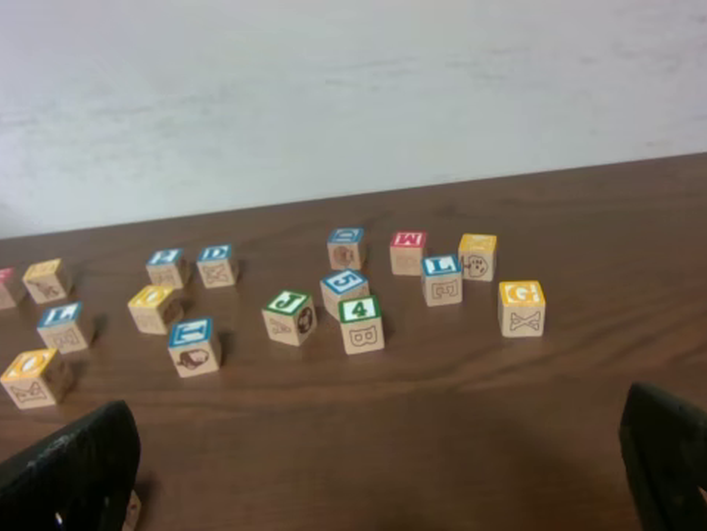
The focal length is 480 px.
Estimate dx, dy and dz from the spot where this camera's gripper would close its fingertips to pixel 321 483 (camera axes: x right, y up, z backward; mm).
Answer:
(-21, -90, -179)

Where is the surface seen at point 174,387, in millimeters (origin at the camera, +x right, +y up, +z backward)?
(-133, -91, -359)

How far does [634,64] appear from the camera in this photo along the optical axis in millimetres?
553

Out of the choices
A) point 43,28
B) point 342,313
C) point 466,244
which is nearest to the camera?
point 342,313

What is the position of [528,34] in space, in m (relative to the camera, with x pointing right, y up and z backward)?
(0.199, 0.263, -0.534)

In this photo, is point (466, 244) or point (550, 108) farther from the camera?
point (550, 108)

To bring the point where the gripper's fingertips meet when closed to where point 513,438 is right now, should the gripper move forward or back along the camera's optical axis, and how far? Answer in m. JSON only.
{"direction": "forward", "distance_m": 0.185}

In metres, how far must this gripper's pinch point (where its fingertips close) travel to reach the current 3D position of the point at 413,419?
0.22

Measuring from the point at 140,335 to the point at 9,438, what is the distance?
0.12 metres

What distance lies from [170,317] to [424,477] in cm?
26.0

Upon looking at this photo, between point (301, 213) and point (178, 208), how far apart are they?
16.7 cm

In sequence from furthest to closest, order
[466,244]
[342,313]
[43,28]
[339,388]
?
[43,28] > [466,244] > [342,313] > [339,388]

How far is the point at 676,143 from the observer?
603 millimetres

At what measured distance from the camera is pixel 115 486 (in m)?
0.09

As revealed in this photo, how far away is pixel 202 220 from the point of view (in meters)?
0.61

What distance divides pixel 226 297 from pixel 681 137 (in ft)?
1.96

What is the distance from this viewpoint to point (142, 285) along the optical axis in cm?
49.4

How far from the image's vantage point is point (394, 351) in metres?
0.36

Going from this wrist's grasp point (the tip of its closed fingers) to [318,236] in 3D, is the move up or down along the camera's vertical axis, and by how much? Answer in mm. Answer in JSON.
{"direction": "up", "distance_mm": 66}

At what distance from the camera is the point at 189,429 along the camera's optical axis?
0.32m

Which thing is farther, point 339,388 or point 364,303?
point 364,303

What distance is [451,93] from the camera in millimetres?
564

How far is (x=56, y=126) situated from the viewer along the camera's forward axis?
572 mm

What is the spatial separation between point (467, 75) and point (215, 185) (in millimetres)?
338

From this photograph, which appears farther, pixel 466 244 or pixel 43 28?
pixel 43 28

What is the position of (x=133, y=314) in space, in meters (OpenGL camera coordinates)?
(-0.188, -0.042, -0.413)

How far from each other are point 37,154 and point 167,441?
1.490ft
